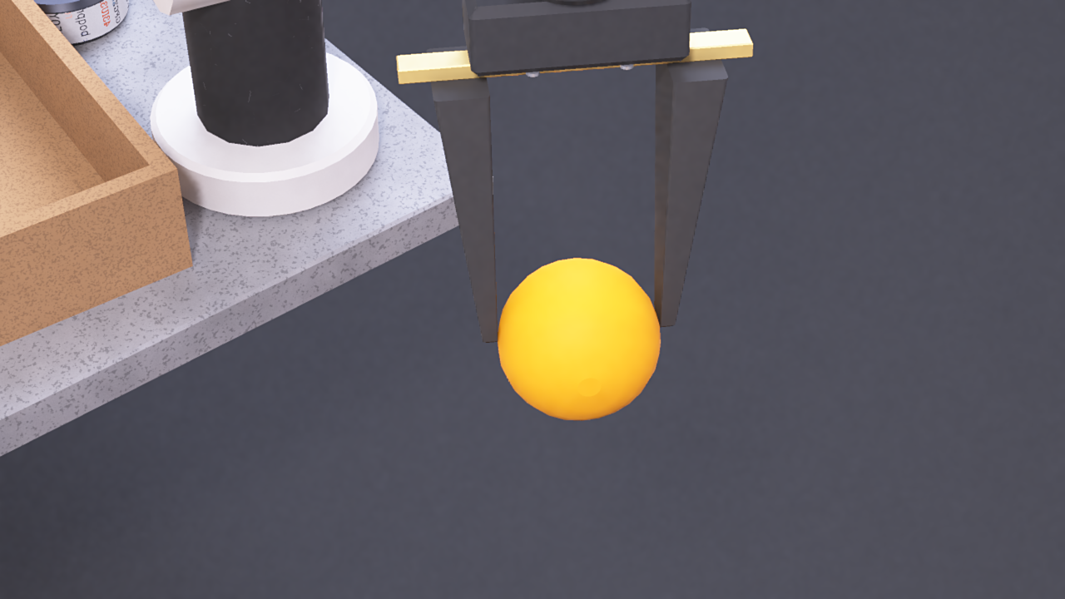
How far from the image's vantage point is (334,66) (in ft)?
3.72

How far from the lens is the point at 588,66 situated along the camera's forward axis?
62.3cm

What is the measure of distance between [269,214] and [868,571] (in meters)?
0.86

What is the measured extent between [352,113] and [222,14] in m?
0.12

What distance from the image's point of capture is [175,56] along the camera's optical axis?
1.20m

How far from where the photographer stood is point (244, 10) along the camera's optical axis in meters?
1.00

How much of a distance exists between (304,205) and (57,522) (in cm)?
78.4

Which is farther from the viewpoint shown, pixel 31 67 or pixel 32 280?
pixel 31 67

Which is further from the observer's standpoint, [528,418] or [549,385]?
[528,418]

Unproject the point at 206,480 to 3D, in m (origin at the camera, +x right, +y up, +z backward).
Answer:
(-0.330, -0.183, -1.772)

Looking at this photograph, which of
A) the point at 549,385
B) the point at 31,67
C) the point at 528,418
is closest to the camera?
the point at 549,385

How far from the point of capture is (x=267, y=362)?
1.89 meters

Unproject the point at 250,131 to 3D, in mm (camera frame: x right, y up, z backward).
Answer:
(-172, 102, -1065)

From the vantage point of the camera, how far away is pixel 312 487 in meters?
1.77

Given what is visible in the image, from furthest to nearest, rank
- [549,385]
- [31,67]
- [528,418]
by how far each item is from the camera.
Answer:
[528,418], [31,67], [549,385]

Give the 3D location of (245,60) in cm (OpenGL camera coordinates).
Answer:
(-16.9, 14.1, -102.8)

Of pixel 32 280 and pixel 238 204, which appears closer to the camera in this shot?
pixel 32 280

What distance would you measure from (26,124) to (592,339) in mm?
592

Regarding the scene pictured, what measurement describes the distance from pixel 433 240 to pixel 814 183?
1.551 ft

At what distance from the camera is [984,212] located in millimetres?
2093

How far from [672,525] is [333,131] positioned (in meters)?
0.78

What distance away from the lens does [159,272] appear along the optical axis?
3.385 feet

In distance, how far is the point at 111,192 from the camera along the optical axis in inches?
38.46
